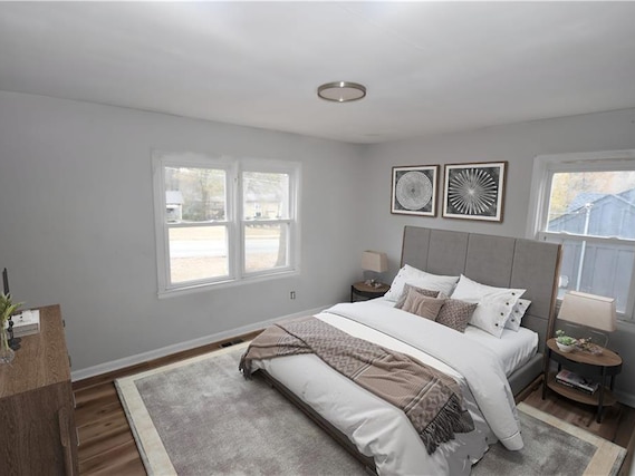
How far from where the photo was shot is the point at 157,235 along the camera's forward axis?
3.34 m

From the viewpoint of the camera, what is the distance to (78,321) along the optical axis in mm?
2974

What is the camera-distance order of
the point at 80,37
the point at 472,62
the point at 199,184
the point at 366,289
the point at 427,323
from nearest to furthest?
the point at 80,37 < the point at 472,62 < the point at 427,323 < the point at 199,184 < the point at 366,289

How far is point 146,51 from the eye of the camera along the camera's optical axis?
5.91ft

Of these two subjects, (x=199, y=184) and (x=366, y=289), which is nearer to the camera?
(x=199, y=184)

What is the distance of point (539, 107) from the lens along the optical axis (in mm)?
2860

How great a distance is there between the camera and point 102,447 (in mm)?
2287

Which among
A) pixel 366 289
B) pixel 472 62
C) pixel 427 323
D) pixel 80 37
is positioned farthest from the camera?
pixel 366 289

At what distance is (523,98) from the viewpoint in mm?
2606

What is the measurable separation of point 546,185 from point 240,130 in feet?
10.3

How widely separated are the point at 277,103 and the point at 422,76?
1165 mm

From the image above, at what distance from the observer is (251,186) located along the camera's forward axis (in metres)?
4.03

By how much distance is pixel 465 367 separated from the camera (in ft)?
7.96

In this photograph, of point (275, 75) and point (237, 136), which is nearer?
point (275, 75)

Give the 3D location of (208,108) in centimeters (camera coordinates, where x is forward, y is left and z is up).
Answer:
(300, 96, 114)

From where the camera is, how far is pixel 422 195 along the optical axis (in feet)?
14.1

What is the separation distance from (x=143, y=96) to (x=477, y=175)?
3326 millimetres

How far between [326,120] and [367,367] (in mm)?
2319

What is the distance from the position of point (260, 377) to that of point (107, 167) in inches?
91.5

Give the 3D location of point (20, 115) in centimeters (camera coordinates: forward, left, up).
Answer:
(257, 228, 94)

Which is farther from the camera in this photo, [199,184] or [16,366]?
[199,184]

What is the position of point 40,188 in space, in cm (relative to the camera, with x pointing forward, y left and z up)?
(271, 223, 40)

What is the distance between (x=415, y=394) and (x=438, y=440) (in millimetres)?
261
